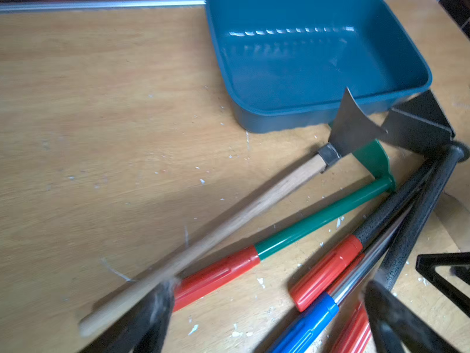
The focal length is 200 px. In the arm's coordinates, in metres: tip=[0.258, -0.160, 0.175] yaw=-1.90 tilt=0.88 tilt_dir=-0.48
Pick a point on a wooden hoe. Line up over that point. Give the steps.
Wooden hoe: at (219, 232)
Going straight down, the gripper lands at: (239, 276)
Error right in the picture ≈ -0.027 m
Error up in the picture ≈ 0.048 m
Picture right, in the arm's axes = (cos(yaw), sin(yaw)) = (cos(-1.90), sin(-1.90)) = (-0.323, -0.946)
Picture up, in the arm's axes = (-sin(yaw), cos(yaw)) = (0.946, -0.323)
Move = error right × picture right + error up × picture up = -0.027 × (-0.323, -0.946) + 0.048 × (0.946, -0.323) = (0.054, 0.010) m
Target = tip + move = (0.258, -0.160) + (0.054, 0.010) = (0.312, -0.150) m
Distance to move = √(0.054² + 0.010²) = 0.055 m
Lined up to begin with (within 0.02 m)? 0.055 ≥ 0.02, so no
